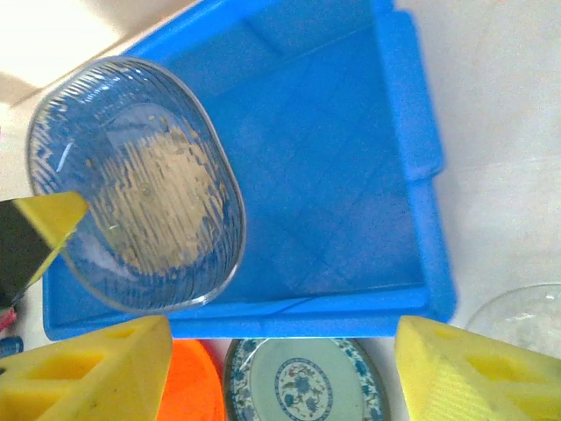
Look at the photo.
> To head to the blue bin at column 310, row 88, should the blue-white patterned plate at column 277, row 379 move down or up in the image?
Up.
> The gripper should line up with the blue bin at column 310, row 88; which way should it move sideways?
Right.
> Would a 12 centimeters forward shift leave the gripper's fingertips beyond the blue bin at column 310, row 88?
No.
